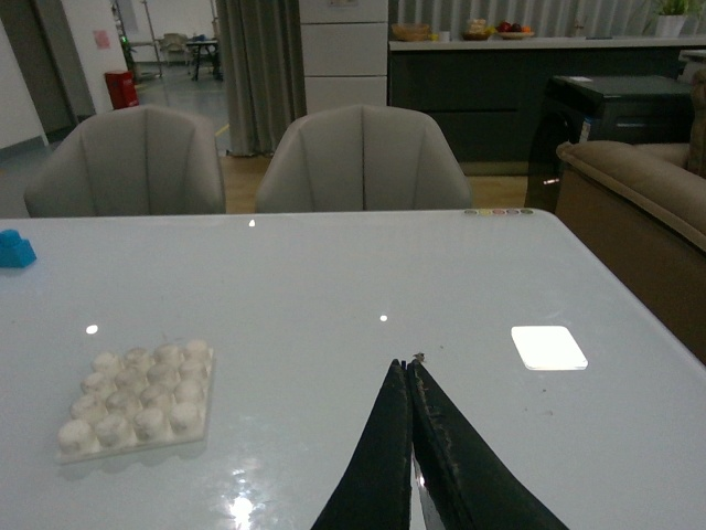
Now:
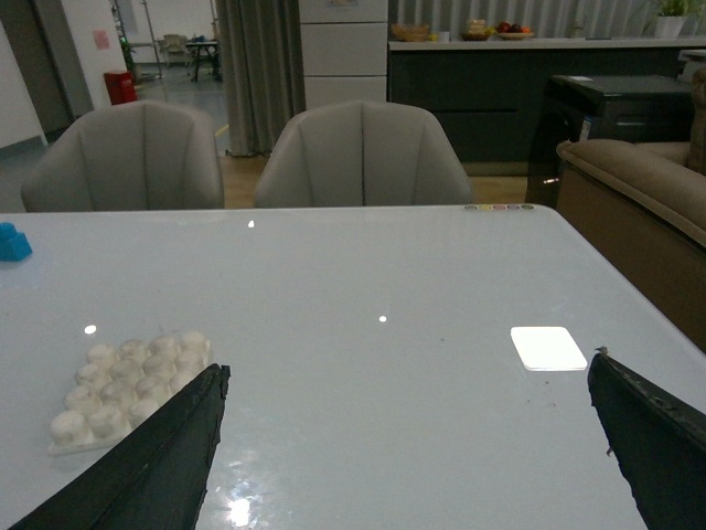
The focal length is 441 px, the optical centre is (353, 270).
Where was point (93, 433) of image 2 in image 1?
[99, 442]
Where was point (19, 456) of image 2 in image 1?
[27, 465]
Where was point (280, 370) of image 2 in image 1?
[282, 378]
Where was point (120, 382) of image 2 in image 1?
[125, 391]
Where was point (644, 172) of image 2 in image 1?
[644, 175]
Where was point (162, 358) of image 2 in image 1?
[166, 366]
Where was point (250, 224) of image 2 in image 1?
[252, 228]
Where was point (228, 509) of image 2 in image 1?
[232, 517]
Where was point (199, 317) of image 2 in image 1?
[201, 324]
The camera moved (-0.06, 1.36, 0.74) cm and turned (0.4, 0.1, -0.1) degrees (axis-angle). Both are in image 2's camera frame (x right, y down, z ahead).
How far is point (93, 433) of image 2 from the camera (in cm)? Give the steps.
Same point in image 1: (99, 442)
Lens distortion: small
With the camera's turn undone = (99, 442) rotated by (-0.4, -0.1, 0.1) degrees = (97, 445)
Parallax in y = 445 - 433 = 12 px
Pixels from centre = 445 - 270 = 175 px
Depth = (focal length · move down - pixels from centre · move ahead) / parallax = (441 · 1.36 - 175 · 0.74) / 12 = (599.76 - 129.5) / 12 = 470.26 / 12 = 39.2 cm
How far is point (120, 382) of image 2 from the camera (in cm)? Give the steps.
Same point in image 1: (125, 391)
Lens distortion: small
With the camera's turn undone = (125, 391) rotated by (-0.4, -0.1, 0.1) degrees = (123, 394)
Parallax in y = 394 - 382 = 12 px
Pixels from centre = 394 - 270 = 124 px
Depth = (focal length · move down - pixels from centre · move ahead) / parallax = (441 · 1.36 - 124 · 0.74) / 12 = (599.76 - 91.76) / 12 = 508 / 12 = 42.3 cm
